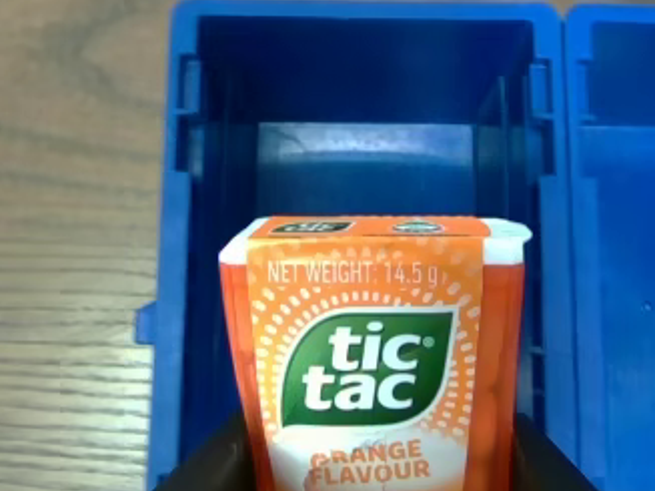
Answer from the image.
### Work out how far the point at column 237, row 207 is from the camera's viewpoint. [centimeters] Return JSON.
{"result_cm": 20.7}

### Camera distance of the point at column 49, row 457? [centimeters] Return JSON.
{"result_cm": 23.4}

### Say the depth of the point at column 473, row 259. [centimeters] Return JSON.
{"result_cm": 7.1}

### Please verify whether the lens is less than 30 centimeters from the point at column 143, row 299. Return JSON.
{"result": true}

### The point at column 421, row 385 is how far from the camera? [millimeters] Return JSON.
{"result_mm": 75}

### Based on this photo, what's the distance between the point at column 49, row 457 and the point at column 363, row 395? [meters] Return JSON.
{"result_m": 0.196}

